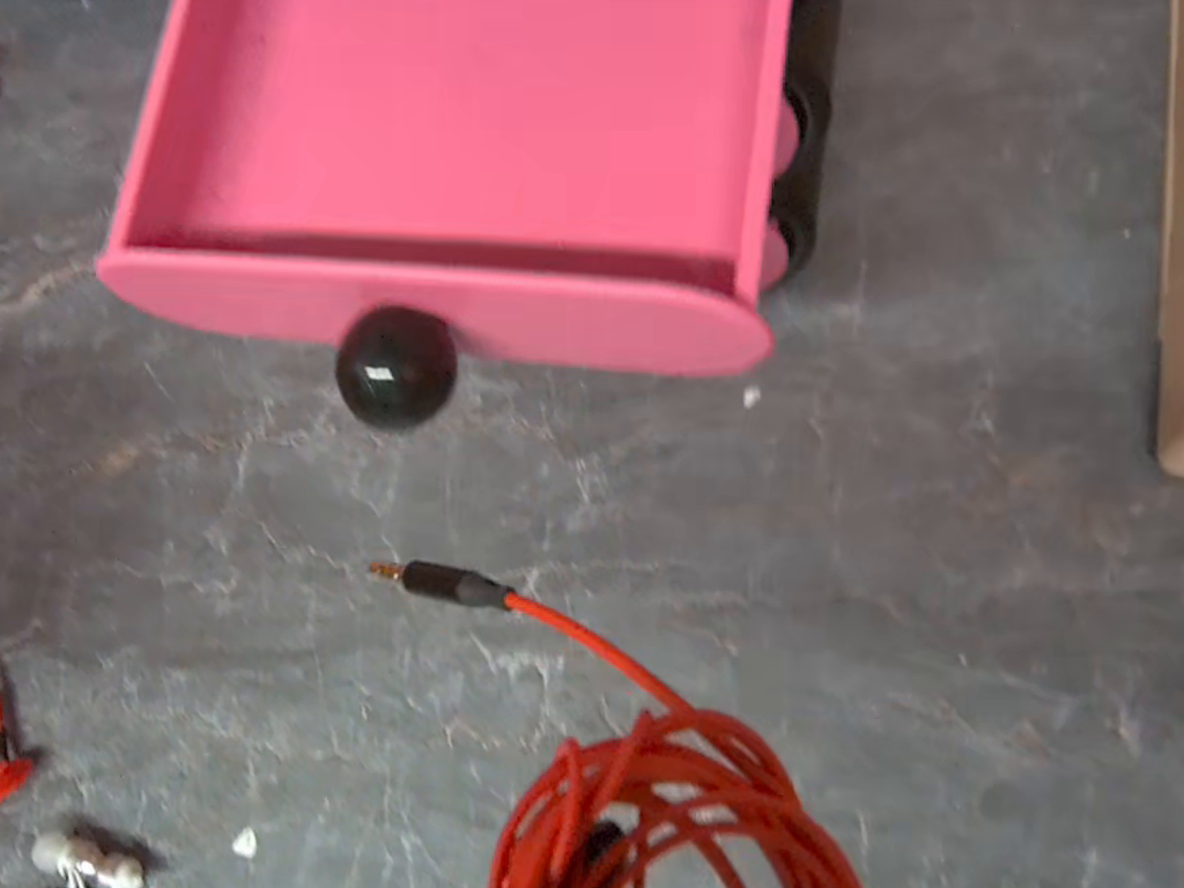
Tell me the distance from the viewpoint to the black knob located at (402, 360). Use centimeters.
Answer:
22 centimeters
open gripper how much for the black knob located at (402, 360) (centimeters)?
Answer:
3 centimeters
